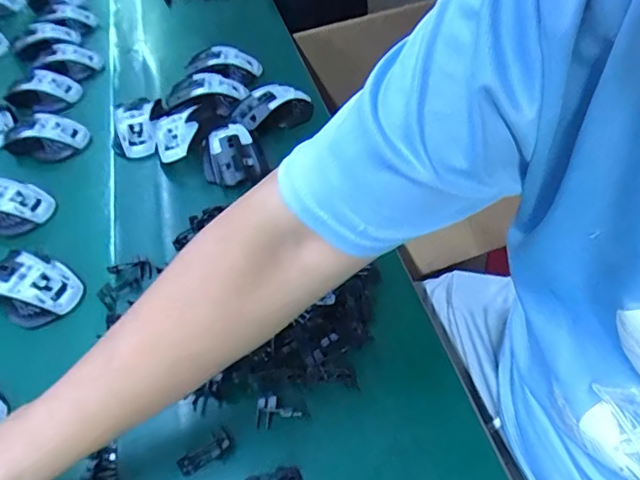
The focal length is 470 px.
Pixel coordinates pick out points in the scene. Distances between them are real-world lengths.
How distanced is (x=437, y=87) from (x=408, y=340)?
0.274 meters

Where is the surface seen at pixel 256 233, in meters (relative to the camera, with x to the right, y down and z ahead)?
(-0.039, -0.004, 0.291)

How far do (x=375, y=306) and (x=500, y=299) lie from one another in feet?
0.573

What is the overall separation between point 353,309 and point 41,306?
0.319 m

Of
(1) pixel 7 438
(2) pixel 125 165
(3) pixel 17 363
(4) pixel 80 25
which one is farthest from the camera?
(3) pixel 17 363

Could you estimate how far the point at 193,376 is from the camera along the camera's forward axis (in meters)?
0.314

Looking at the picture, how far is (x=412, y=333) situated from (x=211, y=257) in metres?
0.236

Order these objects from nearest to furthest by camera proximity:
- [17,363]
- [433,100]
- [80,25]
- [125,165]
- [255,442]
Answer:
[433,100] → [255,442] → [125,165] → [80,25] → [17,363]

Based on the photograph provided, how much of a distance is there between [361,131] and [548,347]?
0.807ft

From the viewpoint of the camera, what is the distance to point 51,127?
0.670 meters

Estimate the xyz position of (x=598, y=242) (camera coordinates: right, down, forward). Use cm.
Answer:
(16.8, 0.2, 28.4)

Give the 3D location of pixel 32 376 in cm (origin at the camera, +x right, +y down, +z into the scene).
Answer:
(-74.3, 35.3, 121.4)

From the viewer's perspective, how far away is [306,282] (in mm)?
307

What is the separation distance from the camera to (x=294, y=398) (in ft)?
1.333

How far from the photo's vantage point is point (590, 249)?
29.2cm

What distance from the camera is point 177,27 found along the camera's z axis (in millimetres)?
869

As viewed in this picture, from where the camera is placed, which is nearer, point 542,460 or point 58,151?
point 542,460

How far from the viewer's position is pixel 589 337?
33.7cm

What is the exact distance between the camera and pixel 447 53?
0.767ft

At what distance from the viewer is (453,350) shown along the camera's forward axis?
52.2cm

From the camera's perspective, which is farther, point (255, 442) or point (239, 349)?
point (255, 442)

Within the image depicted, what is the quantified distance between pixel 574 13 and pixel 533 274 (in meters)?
0.208

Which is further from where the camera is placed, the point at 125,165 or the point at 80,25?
the point at 80,25
